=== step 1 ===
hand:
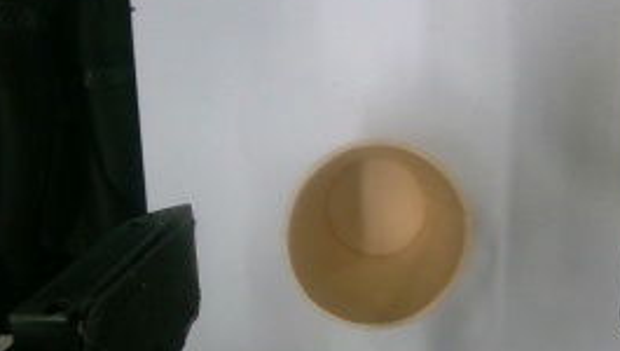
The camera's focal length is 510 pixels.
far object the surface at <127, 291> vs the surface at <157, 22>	The surface at <157, 22>
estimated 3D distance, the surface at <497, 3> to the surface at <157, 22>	177 millimetres
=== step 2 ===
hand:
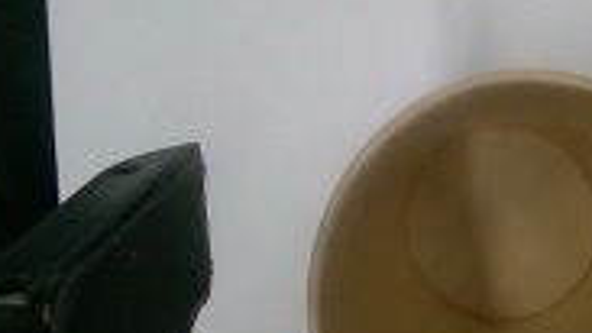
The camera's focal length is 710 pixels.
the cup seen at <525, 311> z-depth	189 millimetres
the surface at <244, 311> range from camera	211 millimetres
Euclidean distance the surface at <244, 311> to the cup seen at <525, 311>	81 millimetres
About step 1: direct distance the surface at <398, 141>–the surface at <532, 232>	88 millimetres
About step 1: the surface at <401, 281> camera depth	236 millimetres
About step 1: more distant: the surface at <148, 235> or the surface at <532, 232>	The surface at <532, 232>
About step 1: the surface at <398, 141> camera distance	270 millimetres
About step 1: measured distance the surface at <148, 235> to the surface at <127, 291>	12 millimetres
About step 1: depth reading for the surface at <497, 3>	257 millimetres
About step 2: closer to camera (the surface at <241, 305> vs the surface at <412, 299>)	The surface at <412, 299>
